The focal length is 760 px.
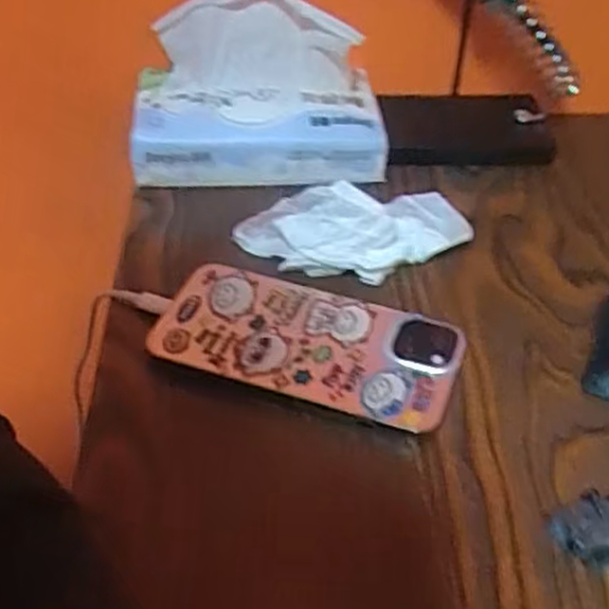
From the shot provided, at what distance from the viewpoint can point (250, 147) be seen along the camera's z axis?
455mm

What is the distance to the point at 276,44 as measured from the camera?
1.497 ft

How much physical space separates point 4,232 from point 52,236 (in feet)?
0.160

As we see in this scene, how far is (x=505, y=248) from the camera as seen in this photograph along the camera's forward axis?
0.428 metres

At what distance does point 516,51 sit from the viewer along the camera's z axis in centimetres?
46.6

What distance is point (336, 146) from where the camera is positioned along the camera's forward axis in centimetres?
45.7

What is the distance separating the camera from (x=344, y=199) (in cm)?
40.0

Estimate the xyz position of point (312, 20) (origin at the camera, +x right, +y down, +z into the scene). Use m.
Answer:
(0.005, -0.178, 0.482)

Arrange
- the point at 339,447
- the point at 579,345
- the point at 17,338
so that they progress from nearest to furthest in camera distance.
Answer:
the point at 339,447 → the point at 579,345 → the point at 17,338

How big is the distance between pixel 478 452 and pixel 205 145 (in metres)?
0.242

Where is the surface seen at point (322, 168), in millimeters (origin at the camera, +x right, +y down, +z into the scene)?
(11, -83, 466)

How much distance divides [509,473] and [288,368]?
0.110 meters

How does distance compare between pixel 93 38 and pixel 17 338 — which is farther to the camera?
pixel 17 338

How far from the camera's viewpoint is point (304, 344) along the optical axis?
1.198ft

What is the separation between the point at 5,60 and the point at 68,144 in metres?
0.061

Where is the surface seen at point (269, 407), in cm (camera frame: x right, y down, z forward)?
(-1.6, 4.8, 35.2)

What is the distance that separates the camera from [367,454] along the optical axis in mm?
328

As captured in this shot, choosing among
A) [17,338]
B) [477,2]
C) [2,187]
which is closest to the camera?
[477,2]

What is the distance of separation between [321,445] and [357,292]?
3.66 inches

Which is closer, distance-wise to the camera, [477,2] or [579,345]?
[579,345]

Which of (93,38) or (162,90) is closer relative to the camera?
(93,38)

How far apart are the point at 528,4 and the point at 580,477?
25.7 centimetres

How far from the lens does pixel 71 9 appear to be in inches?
15.57
